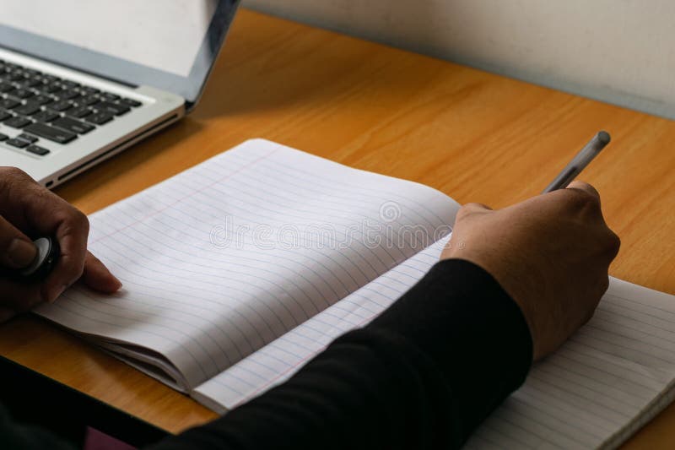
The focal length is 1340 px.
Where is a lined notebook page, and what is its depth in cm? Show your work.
Position in the image: (244, 254)
Edge pixels: (38, 311), (446, 197)
Size in the image = sqrt((446 - 38)^2 + (311 - 197)^2) = 424 px
Real size ≈ 27.0 cm
Distance = focal length * real size / size in the image = 1340 * 27.0 / 424 = 85.3 cm
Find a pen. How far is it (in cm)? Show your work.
Position in the image: (579, 161)
Edge pixels: (545, 192), (607, 132)
Size in the image = sqrt((607 - 545)^2 + (192 - 132)^2) = 86 px
Real size ≈ 5.4 cm
Distance = focal length * real size / size in the image = 1340 * 5.4 / 86 = 84.1 cm
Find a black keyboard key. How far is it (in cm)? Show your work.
Position in the image: (51, 132)
Edge pixels: (26, 127), (76, 138)
Size in the image = sqrt((76 - 26)^2 + (138 - 127)^2) = 51 px
Real size ≈ 3.7 cm
Distance = focal length * real size / size in the image = 1340 * 3.7 / 51 = 97.2 cm
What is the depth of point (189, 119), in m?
1.07
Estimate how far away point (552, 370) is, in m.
0.76
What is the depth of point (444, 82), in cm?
113.7
